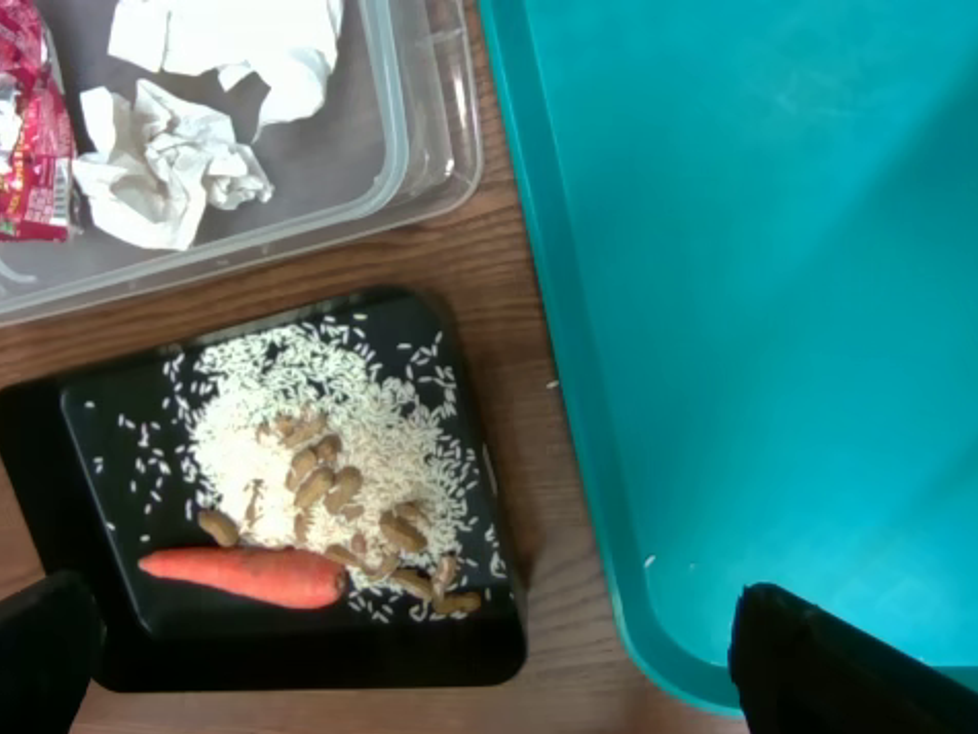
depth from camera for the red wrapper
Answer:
13.0 inches
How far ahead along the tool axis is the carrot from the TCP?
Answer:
7.6 inches
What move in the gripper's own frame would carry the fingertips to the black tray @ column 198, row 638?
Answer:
left by 5.2 inches, down by 9.9 inches, forward by 8.7 inches
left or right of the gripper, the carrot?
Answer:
left
